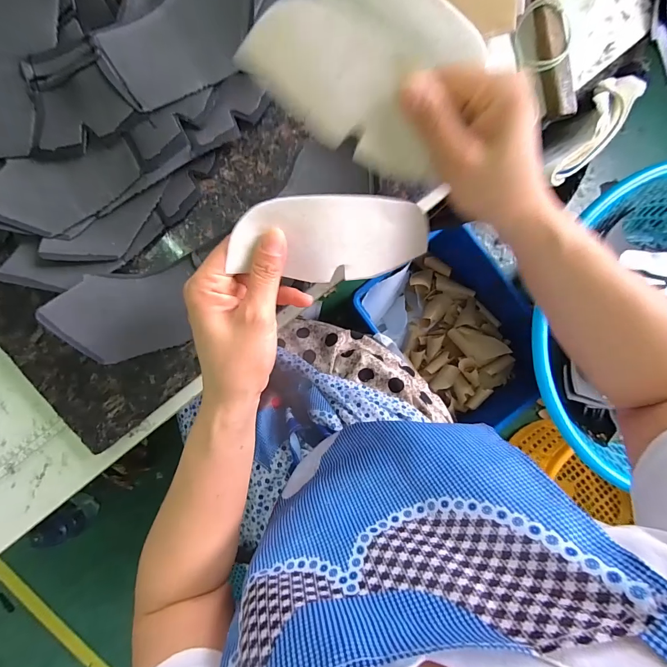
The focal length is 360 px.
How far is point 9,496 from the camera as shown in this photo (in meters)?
0.327

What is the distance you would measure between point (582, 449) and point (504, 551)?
464 millimetres

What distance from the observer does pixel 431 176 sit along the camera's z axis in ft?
0.891

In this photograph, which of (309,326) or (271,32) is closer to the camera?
(271,32)

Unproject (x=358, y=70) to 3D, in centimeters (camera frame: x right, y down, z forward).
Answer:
(1.4, -16.4, 23.4)

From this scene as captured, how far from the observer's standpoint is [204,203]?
0.330 meters

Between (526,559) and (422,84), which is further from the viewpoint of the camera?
(422,84)

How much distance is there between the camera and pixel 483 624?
0.572 ft

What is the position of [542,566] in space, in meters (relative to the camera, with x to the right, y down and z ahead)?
(0.109, 0.123, 0.189)

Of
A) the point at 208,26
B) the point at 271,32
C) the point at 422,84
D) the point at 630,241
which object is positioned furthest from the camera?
the point at 630,241

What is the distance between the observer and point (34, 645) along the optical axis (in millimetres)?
1100

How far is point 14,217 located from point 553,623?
446 mm

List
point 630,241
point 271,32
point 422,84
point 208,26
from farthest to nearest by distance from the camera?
point 630,241, point 208,26, point 422,84, point 271,32

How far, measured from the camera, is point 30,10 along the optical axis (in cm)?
27.7

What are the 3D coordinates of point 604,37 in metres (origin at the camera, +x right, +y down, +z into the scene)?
(0.268, -0.294, 0.393)

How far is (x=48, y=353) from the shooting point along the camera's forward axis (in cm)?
31.4

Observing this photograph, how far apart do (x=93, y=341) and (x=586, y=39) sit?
0.550 metres

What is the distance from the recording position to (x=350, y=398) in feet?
1.462

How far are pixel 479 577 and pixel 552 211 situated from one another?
240 millimetres

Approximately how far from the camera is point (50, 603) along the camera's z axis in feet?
3.400

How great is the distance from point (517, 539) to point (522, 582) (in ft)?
0.068

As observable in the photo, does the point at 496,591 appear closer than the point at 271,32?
Yes
